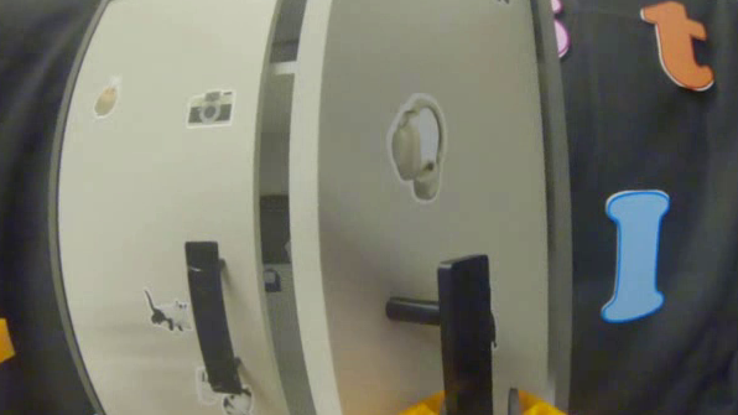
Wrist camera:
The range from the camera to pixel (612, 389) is 59 centimetres.
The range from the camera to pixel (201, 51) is 31 centimetres.
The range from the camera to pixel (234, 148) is 30 centimetres.
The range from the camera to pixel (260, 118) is 32 centimetres.
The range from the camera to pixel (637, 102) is 61 centimetres.
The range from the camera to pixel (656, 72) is 61 centimetres.
